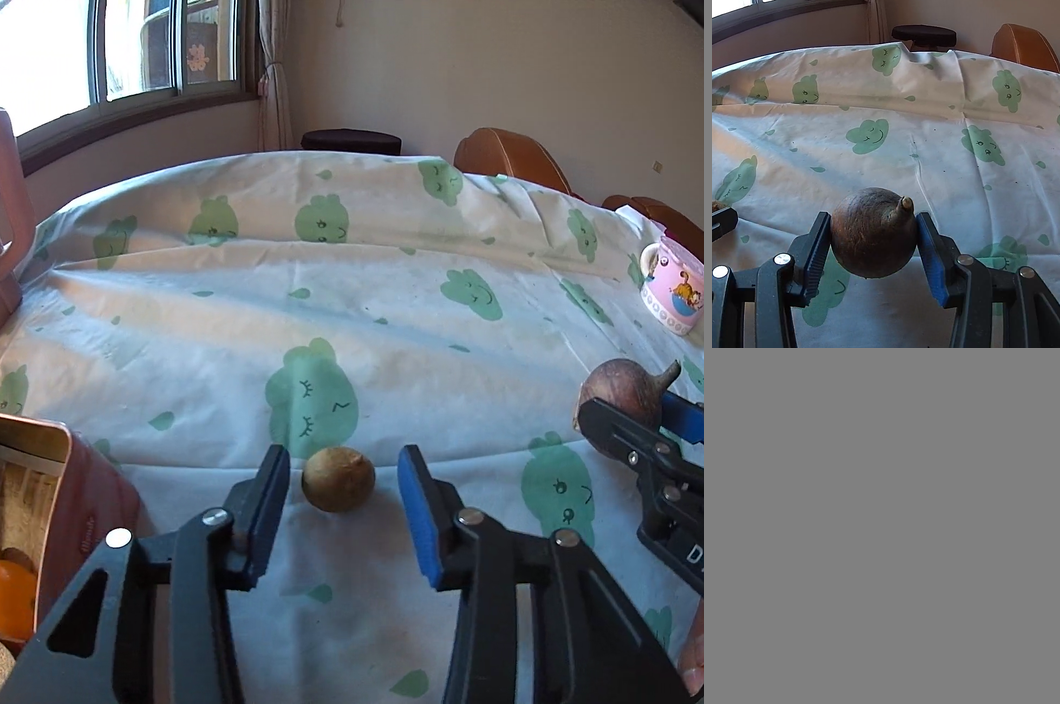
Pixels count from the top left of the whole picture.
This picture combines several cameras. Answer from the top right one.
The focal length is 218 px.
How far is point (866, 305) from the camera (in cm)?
11.0
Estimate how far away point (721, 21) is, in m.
0.826
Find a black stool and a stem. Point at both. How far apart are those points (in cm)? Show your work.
Black stool: pixel (924, 35), depth ≈ 157.2 cm
Stem: pixel (906, 205), depth ≈ 9.5 cm
Difference in the image plane ≈ 115.1 cm
Depth difference = 157.2 - 9.5 = 147.7 cm
Distance = √(difference in the image plane² + depth difference²) = √(115.1² + 147.7²) = 187.3 cm
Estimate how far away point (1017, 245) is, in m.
0.124
